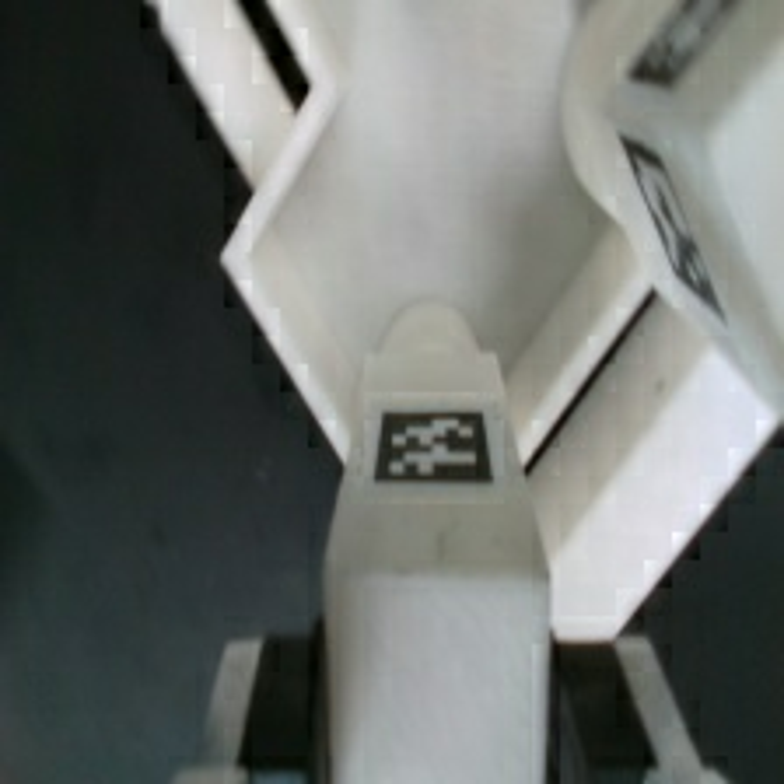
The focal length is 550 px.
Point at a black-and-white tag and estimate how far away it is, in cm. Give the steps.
Location: (411, 446)
Edges: (379, 448), (484, 448)
Size in the image = 484 - 379 = 105 px
Real size ≈ 1.7 cm
Depth = focal length × real size / size in the image = 550 × 1.7 / 105 = 8.9 cm
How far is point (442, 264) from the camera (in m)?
0.152
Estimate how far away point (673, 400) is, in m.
0.130
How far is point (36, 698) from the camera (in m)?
0.187
